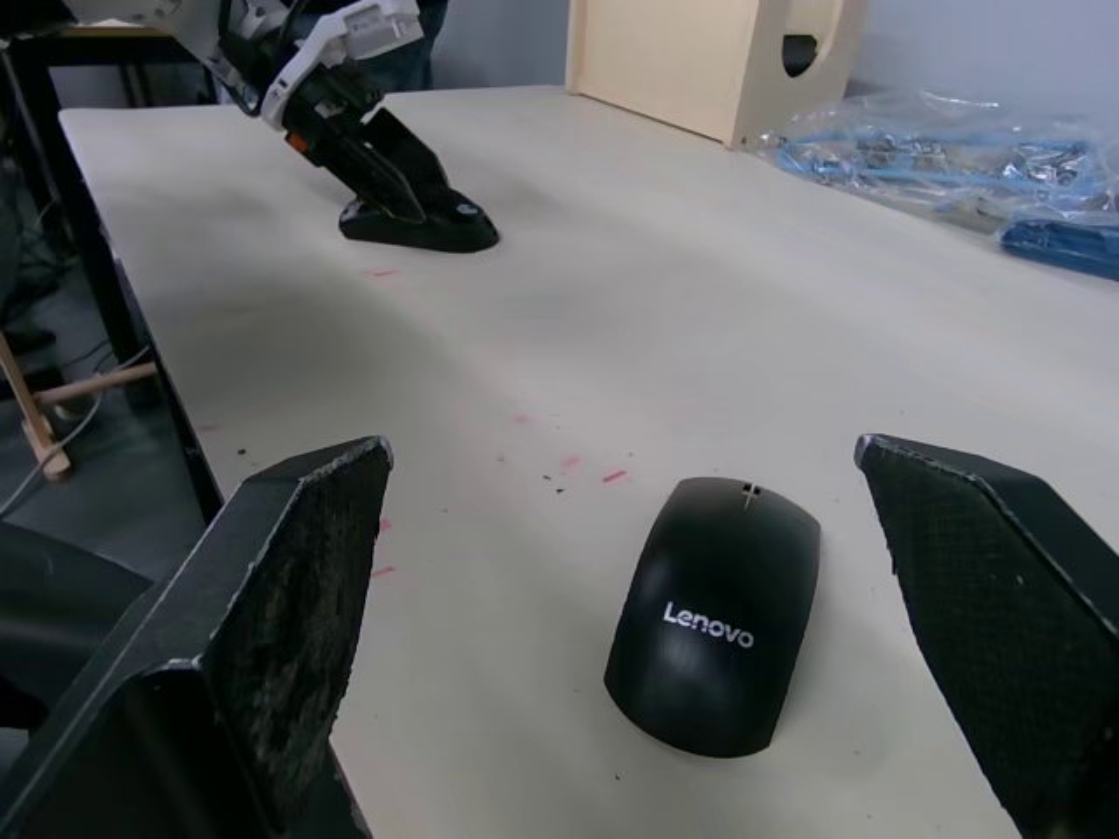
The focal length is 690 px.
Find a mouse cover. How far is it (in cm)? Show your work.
Position in the image: (715, 612)
Edges: (629, 590), (801, 643)
Span in the image = √((801 − 629)² + (643 − 590)²) = 180 px
Physical span ≈ 5.1 cm
Distance from the camera = focal length × physical span ÷ span in the image = 690 × 5.1 ÷ 180 = 19.5 cm
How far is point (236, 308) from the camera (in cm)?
36.7
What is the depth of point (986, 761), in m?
0.074
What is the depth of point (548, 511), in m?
0.255
